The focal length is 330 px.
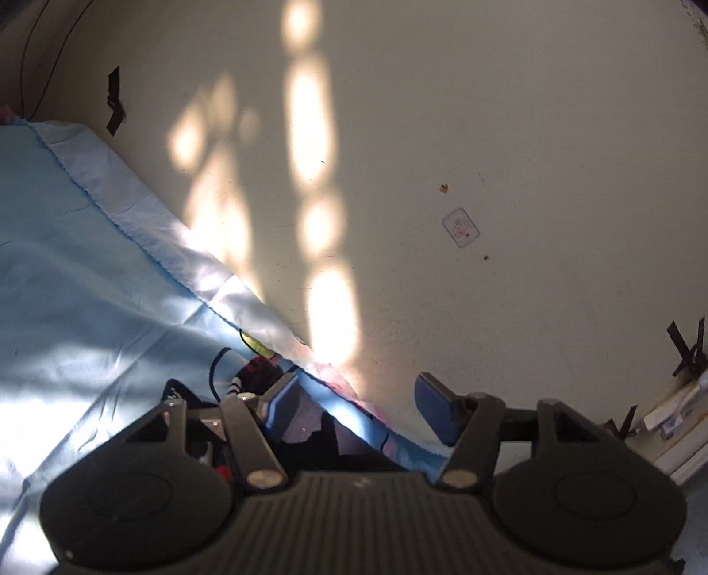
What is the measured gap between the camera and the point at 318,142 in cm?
25.3

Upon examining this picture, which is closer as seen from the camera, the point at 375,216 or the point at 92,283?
the point at 92,283

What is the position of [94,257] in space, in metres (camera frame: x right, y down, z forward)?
(-0.203, -0.035, 0.187)

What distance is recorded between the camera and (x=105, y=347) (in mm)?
161

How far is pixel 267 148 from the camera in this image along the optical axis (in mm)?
257

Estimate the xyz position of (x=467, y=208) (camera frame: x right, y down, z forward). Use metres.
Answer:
(0.092, -0.082, 0.270)

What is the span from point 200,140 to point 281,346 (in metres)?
0.212

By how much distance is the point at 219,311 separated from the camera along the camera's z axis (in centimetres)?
27.0

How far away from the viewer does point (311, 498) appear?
5.1cm

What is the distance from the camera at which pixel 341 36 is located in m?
0.208

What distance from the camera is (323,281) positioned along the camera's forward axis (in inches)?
12.28

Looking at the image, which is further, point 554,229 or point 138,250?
point 554,229

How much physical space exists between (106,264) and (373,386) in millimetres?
296

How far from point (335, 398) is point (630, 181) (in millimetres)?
380

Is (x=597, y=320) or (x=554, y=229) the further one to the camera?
(x=597, y=320)

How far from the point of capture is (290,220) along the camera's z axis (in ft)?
0.940

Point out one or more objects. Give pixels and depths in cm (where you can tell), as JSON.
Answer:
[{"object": "cream wall", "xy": [487, 132], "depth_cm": 23.7}, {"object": "light blue bed sheet", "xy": [89, 300], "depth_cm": 16.0}, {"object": "dark garment", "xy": [310, 436]}]

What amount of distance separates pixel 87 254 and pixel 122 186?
98 millimetres
